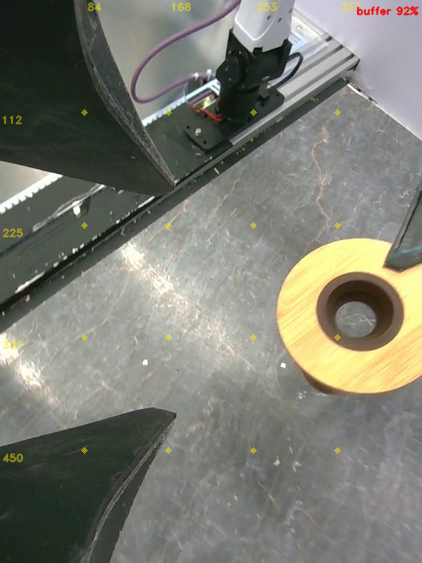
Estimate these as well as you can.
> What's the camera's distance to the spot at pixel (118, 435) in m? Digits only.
0.12
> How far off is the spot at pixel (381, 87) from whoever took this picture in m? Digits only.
0.77
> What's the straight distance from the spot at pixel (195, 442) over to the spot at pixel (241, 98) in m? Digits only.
0.52
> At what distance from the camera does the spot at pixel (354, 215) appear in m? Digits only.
0.62
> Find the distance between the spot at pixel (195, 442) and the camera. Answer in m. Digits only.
0.45
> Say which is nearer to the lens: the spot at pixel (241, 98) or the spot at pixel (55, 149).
spot at pixel (55, 149)
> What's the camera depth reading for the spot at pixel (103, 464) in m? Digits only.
0.10
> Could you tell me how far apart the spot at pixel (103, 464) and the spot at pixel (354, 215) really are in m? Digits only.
0.60
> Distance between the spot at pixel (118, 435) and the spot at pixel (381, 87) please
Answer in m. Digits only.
0.87
